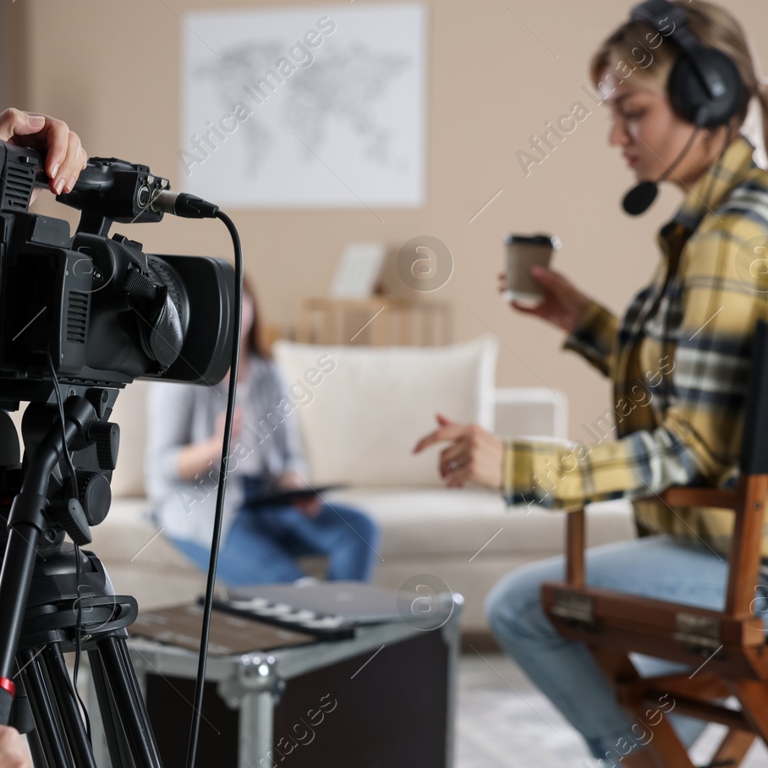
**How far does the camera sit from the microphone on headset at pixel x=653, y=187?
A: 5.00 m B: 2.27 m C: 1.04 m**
B

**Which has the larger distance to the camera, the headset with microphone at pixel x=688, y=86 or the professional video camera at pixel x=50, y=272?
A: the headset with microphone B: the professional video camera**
A

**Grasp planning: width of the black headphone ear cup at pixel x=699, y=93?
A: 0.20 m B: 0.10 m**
B

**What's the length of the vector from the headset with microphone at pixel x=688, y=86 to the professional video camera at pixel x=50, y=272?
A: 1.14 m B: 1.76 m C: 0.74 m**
A

